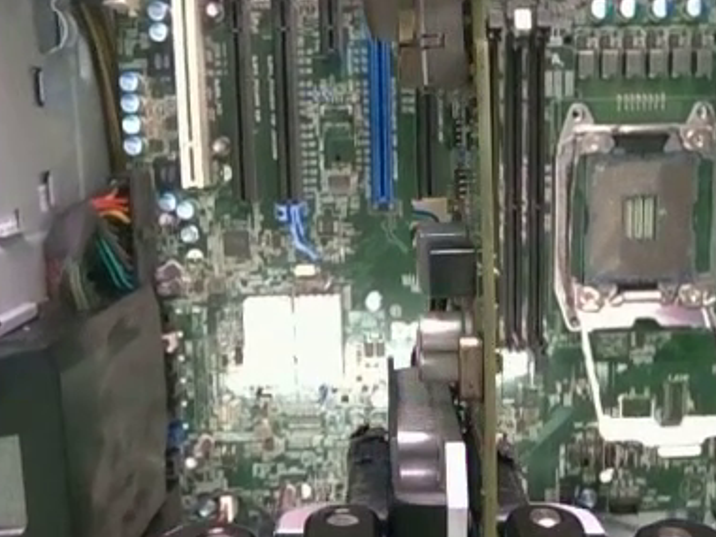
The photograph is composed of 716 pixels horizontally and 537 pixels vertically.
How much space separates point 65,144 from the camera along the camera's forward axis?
29.4cm

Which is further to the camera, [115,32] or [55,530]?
[115,32]

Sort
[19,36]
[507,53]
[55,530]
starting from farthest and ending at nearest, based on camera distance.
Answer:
[507,53] → [19,36] → [55,530]

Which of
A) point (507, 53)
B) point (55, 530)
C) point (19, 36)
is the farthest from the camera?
point (507, 53)

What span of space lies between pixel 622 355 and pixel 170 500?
22.3cm

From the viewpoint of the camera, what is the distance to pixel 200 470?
36.1 cm

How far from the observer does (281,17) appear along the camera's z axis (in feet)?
1.027

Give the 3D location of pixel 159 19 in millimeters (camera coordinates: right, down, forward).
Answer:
(-85, -106, 315)

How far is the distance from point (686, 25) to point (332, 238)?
18.2 centimetres

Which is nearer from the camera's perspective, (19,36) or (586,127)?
(19,36)

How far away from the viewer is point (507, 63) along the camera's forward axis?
0.316 metres

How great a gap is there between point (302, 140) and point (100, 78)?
9.2cm

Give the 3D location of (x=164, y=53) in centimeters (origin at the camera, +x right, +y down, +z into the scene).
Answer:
(-8.4, -9.4, 32.3)

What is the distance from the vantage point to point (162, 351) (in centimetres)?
32.4

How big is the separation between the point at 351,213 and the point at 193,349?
9.7 cm

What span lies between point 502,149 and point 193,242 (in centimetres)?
14.5

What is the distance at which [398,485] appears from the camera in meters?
0.114

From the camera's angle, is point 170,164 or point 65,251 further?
point 170,164

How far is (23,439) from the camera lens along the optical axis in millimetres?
226

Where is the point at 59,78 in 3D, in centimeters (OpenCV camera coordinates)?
(-11.6, -7.4, 29.0)

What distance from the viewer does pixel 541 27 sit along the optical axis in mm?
299

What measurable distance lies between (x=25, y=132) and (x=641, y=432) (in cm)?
26.1

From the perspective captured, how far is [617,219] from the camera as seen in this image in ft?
1.075
